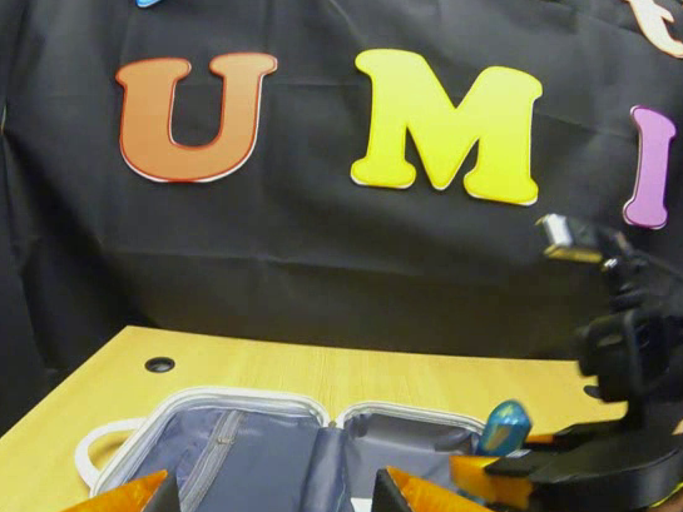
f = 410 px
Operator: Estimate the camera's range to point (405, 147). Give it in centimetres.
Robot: It's about 64.7 cm away.
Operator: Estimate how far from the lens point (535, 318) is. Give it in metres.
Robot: I'd say 0.716 m.
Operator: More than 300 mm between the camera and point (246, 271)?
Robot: Yes
